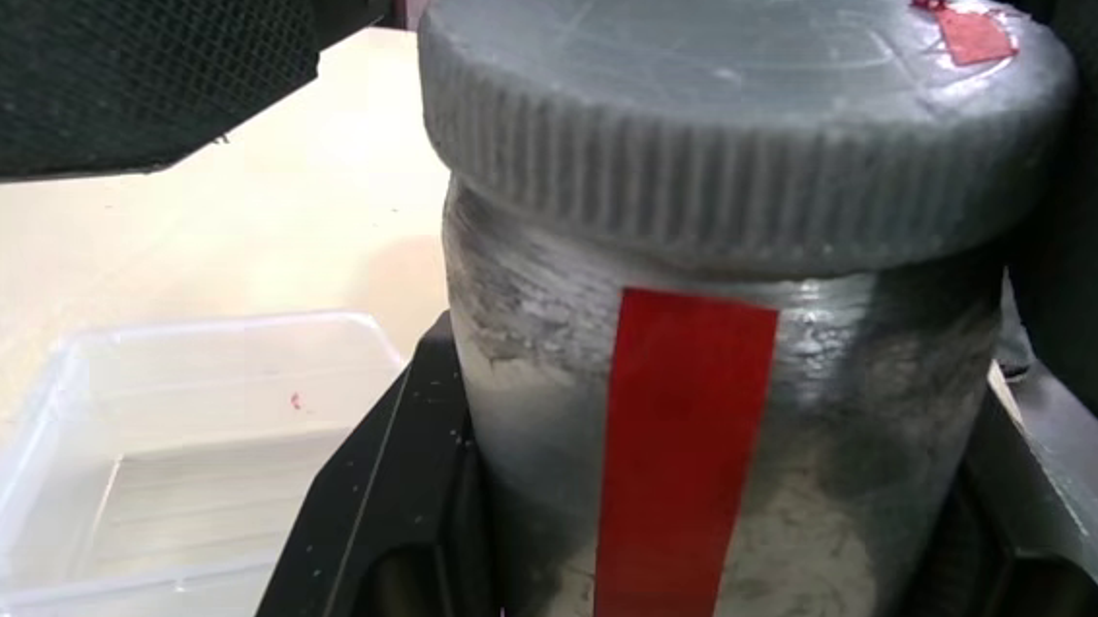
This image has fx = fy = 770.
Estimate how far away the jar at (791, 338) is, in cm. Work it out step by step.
Physical span ~ 4.2 cm
Opposite edges: (456, 338), (992, 338)
Apparent span = 992 - 456 = 536 px
Depth = focal length * physical span / apparent span = 770 * 4.2 / 536 = 6.0 cm
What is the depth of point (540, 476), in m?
0.060
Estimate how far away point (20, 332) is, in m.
0.314
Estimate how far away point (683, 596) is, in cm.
6.1
